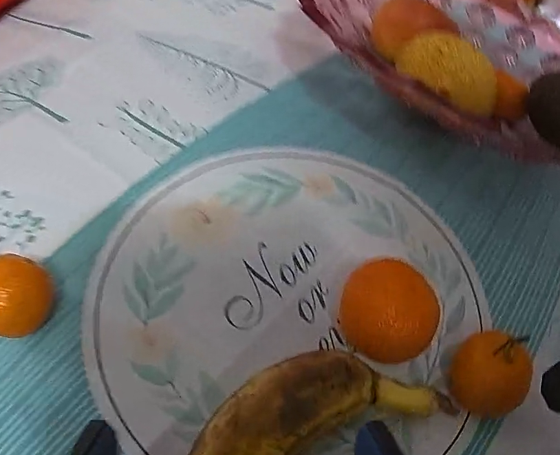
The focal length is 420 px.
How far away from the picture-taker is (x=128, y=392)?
0.165 meters

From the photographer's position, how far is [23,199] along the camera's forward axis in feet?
0.731

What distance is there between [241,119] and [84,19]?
236 millimetres

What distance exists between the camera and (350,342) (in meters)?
0.170

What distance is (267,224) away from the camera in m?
0.223

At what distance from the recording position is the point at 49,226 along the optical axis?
0.213 meters

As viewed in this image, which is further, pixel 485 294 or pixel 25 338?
pixel 485 294

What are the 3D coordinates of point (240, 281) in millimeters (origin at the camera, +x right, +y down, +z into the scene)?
(-19, 26, 202)

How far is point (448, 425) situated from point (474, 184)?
0.157 m

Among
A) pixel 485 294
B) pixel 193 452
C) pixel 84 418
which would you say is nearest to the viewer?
pixel 193 452

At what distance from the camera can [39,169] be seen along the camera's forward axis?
23.7cm

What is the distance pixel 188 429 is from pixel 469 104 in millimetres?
240

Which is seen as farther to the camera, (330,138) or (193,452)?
(330,138)

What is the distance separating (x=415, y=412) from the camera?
0.163 m

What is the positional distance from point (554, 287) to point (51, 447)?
0.948ft

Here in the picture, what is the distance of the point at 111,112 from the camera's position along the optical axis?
0.270m

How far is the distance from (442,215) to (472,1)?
0.262 meters

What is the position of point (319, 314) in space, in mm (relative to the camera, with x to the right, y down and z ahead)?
(19, 40, 196)

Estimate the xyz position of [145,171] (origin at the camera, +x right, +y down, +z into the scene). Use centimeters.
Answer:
(-7.7, -3.5, 23.9)

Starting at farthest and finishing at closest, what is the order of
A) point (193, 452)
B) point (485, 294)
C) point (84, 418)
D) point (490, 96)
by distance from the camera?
point (490, 96) → point (485, 294) → point (84, 418) → point (193, 452)

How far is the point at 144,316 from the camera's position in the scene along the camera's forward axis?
18.7 centimetres

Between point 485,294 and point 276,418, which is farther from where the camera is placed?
point 485,294

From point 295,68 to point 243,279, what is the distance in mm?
187
